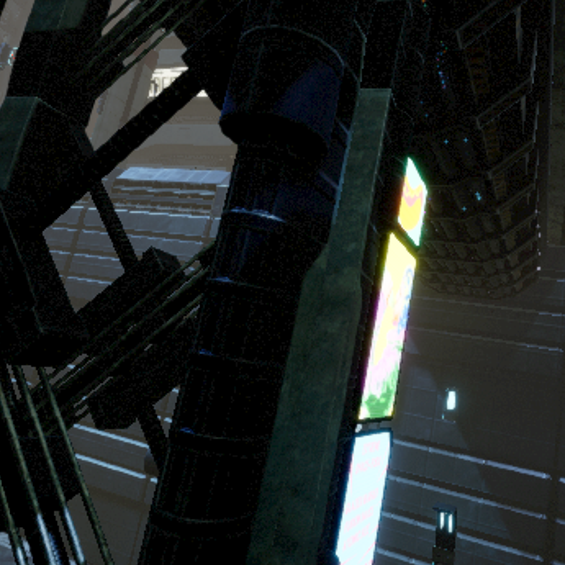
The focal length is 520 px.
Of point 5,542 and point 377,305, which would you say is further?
point 5,542

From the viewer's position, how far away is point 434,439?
1421 centimetres

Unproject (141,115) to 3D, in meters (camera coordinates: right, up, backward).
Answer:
(-0.57, 0.70, -2.26)

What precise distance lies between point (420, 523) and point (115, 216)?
13115 mm

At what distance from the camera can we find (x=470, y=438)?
13785 mm

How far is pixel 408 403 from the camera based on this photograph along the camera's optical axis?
14.7 metres

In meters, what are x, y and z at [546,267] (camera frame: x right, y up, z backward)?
(7.27, 0.41, -13.54)

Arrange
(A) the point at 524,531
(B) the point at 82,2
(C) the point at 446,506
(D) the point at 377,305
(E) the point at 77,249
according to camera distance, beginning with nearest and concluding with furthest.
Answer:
(D) the point at 377,305
(B) the point at 82,2
(C) the point at 446,506
(A) the point at 524,531
(E) the point at 77,249

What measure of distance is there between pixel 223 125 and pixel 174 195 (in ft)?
63.9

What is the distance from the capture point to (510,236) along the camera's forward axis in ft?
29.0

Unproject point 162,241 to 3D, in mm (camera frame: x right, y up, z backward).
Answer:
(-4200, 1540, -19774)

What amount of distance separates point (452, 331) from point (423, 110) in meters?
10.8

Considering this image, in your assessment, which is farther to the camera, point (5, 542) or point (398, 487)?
point (5, 542)

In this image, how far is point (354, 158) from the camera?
260 cm

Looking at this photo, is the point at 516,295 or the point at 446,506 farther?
the point at 516,295

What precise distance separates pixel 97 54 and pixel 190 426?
10.7 feet

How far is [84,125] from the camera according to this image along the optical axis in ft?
14.0

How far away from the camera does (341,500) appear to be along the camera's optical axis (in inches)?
115

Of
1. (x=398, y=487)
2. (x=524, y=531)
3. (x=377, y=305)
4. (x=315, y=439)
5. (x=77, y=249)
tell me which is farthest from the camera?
(x=77, y=249)

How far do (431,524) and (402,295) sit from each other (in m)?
12.3

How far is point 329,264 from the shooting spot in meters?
2.54

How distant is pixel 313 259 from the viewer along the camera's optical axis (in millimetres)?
2044

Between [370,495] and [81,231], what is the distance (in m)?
20.3
